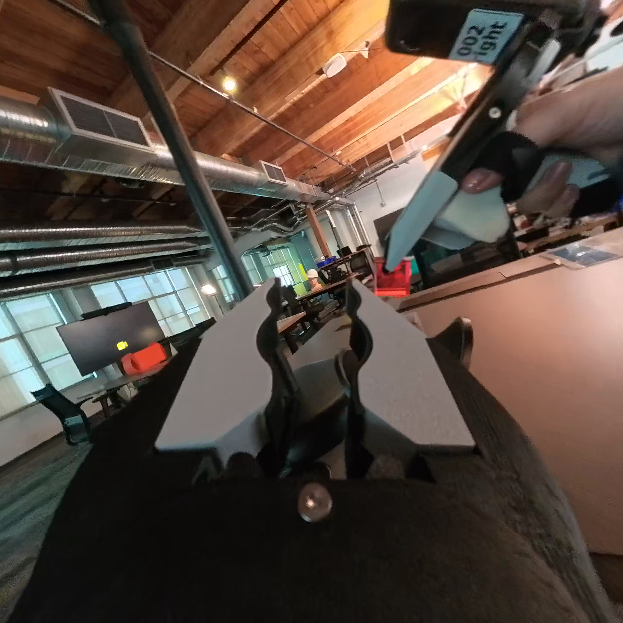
- What is the direct line distance between the spot at 79,64 and the spot at 181,390? Give it in meters. Digits only.
= 3.77
- In the actual world, the spot at 320,21 is how far from the spot at 251,124? Give it in meters. Digits only.
= 1.30
- Would you say the spot at 181,390 sits under 0.04 m away from the camera? Reply YES or NO.
= NO
- How long would a straight line from the spot at 477,103 to the spot at 436,63 be? Give it in meters. Digits only.
= 6.23
- Do you think the spot at 320,21 or the spot at 355,457 is closer to the camera?
= spot at 355,457
- Along the viewing direction, how far away is the spot at 79,64? Give it in meters. Digits only.
= 2.47
- Depth check: which is nearer the camera, the spot at 436,63 or the spot at 251,124?
= spot at 251,124
